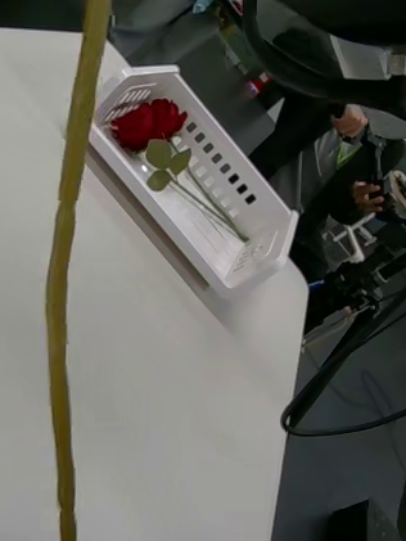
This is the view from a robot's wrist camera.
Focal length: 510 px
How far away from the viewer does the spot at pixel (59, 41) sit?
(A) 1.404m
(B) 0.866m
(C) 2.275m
B
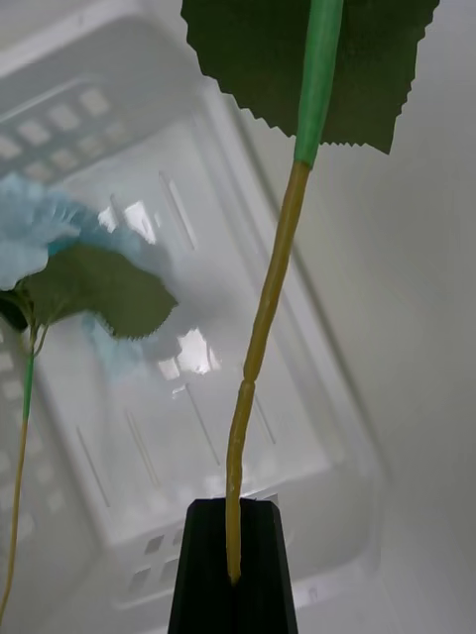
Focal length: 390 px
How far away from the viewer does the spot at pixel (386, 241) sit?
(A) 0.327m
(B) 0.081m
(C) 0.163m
A
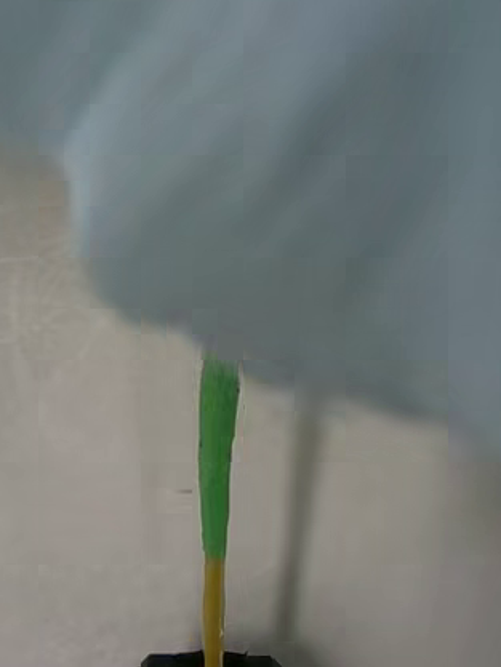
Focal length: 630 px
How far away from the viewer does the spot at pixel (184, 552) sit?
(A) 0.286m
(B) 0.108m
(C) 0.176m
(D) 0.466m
B
